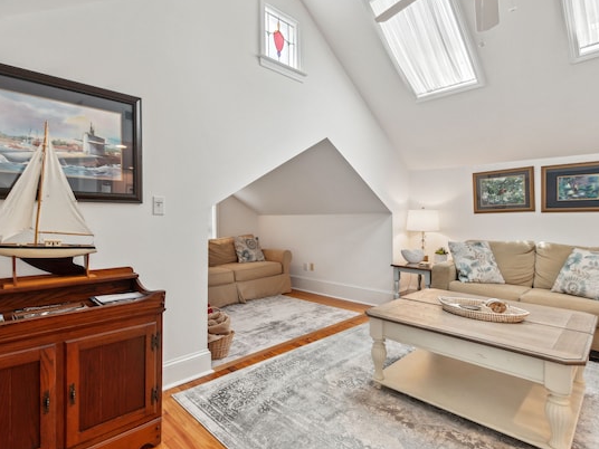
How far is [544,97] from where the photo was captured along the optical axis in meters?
3.21

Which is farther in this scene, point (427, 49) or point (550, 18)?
point (427, 49)

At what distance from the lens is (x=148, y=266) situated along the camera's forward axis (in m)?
2.14

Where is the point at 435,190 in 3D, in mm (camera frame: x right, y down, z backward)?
(1752, -444, -4485)

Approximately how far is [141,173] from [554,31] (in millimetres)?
3309

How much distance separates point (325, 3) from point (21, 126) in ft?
9.19

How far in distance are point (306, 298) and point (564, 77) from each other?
3617 mm

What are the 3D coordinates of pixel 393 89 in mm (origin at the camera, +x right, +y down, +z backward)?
(1022, -1471, -3742)

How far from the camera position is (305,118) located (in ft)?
10.6

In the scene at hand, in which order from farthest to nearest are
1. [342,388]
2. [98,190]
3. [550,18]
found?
[550,18] > [342,388] > [98,190]

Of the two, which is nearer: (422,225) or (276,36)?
(276,36)

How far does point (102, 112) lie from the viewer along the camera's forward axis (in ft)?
6.30

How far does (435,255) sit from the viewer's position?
4.43 metres

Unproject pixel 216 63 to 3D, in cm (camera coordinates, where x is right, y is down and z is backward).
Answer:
(-63, -121, -249)

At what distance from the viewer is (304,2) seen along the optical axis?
3274mm

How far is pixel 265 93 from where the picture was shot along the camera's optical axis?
2.86 metres

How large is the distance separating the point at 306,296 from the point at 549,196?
310 centimetres

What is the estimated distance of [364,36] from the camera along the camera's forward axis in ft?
11.0

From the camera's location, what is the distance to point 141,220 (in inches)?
83.1

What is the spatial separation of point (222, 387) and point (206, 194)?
1339 mm

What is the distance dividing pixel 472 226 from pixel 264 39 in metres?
3.16

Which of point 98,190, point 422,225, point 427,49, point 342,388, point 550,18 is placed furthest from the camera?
point 422,225

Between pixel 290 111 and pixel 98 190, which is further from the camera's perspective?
pixel 290 111
